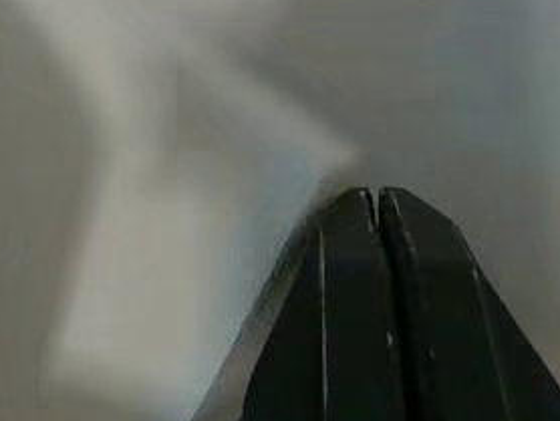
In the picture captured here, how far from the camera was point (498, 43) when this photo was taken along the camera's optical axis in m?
0.111

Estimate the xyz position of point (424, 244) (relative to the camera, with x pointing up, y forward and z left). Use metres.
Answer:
(-0.004, 0.088, -0.015)

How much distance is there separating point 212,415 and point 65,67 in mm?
63

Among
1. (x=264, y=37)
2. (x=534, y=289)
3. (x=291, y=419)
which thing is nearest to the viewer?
(x=291, y=419)

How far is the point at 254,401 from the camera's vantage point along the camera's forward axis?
7.4 centimetres

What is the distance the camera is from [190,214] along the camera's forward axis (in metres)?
0.108

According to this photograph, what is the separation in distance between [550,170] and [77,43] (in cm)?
8.0

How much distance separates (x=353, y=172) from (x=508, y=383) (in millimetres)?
42

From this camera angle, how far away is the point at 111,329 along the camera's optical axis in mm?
109

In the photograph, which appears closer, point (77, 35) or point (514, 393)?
point (514, 393)

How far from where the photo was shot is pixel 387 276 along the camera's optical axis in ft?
0.277

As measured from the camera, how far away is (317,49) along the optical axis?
11.8 centimetres

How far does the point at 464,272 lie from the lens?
84mm

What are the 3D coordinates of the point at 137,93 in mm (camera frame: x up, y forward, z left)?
(18, 124, 22)

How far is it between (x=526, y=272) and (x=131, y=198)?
54mm

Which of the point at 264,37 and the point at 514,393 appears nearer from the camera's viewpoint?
the point at 514,393

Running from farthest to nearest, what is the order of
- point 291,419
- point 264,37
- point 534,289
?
point 264,37 → point 534,289 → point 291,419

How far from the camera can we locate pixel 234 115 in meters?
0.115

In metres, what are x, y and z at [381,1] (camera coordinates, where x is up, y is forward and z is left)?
(0.031, 0.118, -0.015)

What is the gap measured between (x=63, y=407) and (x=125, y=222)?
0.081ft

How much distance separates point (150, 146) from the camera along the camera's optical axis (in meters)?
0.116

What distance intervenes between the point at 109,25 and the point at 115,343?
5.7 cm
